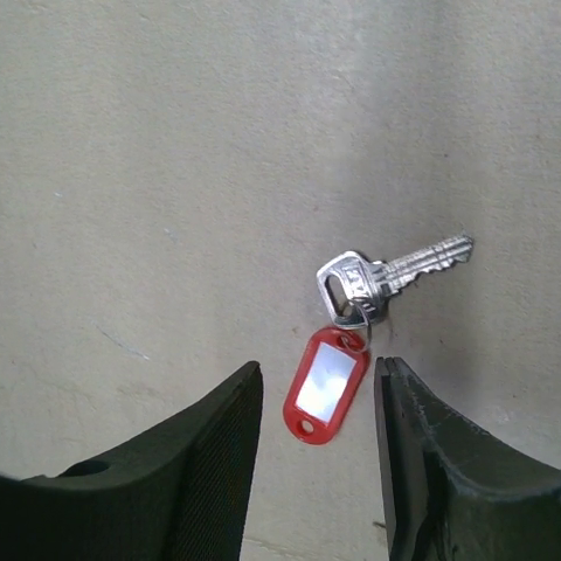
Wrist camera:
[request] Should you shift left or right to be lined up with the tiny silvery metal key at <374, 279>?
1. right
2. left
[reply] 1
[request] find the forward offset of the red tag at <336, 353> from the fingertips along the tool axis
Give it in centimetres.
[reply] 1.6 cm.
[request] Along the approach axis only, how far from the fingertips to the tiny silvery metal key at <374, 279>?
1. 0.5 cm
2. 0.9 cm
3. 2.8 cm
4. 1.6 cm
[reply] 3
